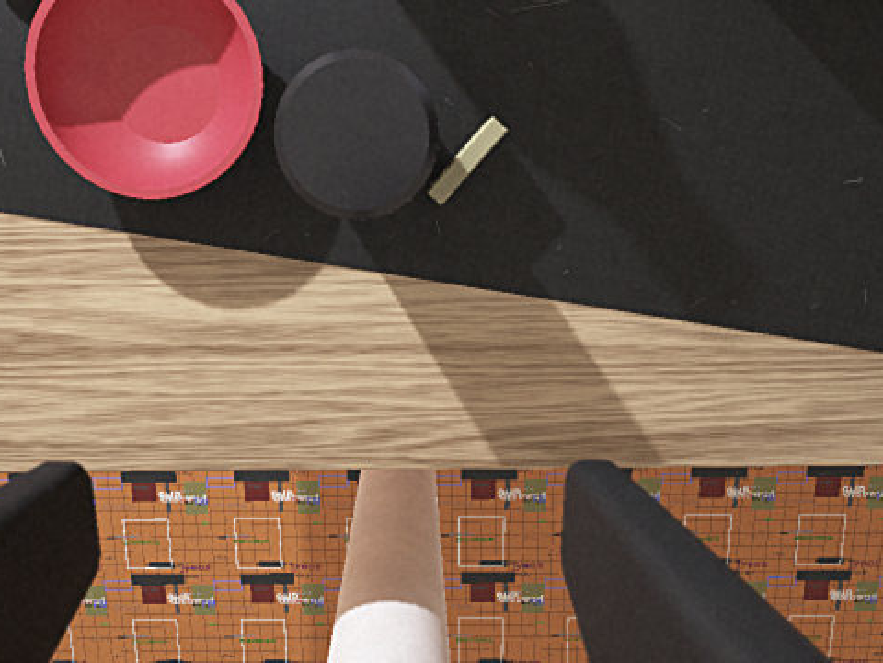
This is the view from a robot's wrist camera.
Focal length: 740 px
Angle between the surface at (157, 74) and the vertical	90°
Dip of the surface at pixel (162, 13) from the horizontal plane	35°
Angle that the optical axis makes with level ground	78°
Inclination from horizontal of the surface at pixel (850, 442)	0°
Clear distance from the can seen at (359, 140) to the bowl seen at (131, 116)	2.4 cm
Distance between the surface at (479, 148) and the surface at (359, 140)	10.5 cm
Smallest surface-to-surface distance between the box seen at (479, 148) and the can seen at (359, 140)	0.5 cm
